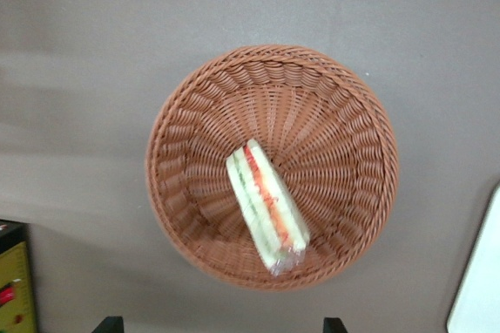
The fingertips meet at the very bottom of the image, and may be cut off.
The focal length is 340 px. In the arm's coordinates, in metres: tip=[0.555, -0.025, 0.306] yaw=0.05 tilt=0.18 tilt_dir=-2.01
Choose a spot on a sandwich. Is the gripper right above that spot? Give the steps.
Sandwich: pixel (265, 204)
Spot straight below the gripper: (256, 197)
Error right in the image ≈ 0.011 m
Error up in the image ≈ -0.006 m
Image right, in the arm's axes = (cos(yaw), sin(yaw)) = (cos(0.05), sin(0.05)) = (0.999, 0.050)
Image up, in the arm's axes = (-sin(yaw), cos(yaw)) = (-0.050, 0.999)
Move = error right × image right + error up × image up = 0.011 × (0.999, 0.050) + (-0.006) × (-0.050, 0.999) = (0.011, -0.005) m
New position = tip + move = (0.555, -0.025) + (0.011, -0.005) = (0.566, -0.030) m
Distance to move = √(0.011² + (-0.005)²) = 0.012 m
Lined up (within 0.02 m)? 0.012 < 0.02, so yes
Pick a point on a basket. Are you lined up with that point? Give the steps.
Basket: pixel (188, 174)
Spot straight below the gripper: (256, 197)
Error right in the image ≈ -0.094 m
Error up in the image ≈ 0.010 m
Image right, in the arm's axes = (cos(yaw), sin(yaw)) = (cos(0.05), sin(0.05)) = (0.999, 0.050)
Image up, in the arm's axes = (-sin(yaw), cos(yaw)) = (-0.050, 0.999)
Move = error right × image right + error up × image up = -0.094 × (0.999, 0.050) + 0.010 × (-0.050, 0.999) = (-0.094, 0.005) m
New position = tip + move = (0.555, -0.025) + (-0.094, 0.005) = (0.461, -0.020) m
Distance to move = √((-0.094)² + 0.005²) = 0.094 m
Lined up (within 0.02 m)? 0.094 ≥ 0.02, so no
